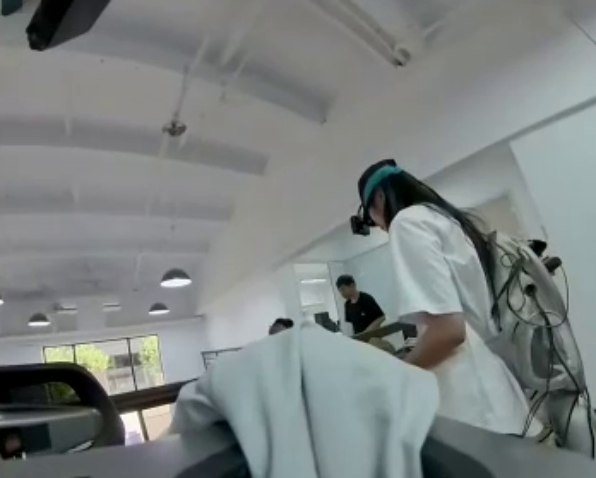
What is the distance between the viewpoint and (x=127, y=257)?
5828 millimetres

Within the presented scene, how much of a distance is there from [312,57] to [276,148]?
1678mm

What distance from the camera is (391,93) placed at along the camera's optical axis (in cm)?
259.0

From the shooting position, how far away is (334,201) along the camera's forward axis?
10.908 ft

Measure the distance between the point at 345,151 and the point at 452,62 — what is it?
155.3cm

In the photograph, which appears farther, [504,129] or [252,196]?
[252,196]

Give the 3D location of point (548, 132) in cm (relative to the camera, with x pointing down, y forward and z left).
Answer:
(-93.8, 146.2, -192.4)

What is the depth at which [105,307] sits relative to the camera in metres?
6.270

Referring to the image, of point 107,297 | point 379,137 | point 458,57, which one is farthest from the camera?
point 107,297

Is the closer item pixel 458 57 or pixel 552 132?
pixel 552 132

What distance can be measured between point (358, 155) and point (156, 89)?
2.438 meters

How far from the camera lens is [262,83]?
2831mm

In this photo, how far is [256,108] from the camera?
3.269m

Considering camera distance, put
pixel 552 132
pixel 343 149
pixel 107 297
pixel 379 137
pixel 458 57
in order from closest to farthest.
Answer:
pixel 552 132 < pixel 458 57 < pixel 379 137 < pixel 343 149 < pixel 107 297

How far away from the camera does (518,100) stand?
1566 millimetres

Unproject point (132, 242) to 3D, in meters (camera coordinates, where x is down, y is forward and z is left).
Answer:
(-0.012, 5.436, 3.699)

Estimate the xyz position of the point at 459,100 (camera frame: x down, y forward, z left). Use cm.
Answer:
(-131.6, 198.8, -141.1)

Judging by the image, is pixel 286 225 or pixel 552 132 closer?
pixel 552 132

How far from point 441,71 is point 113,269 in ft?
24.993

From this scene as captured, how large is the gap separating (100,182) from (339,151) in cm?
370.6

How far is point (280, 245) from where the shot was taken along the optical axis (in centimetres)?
433.8

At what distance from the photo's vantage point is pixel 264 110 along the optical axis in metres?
3.320

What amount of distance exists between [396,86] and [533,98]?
1402mm
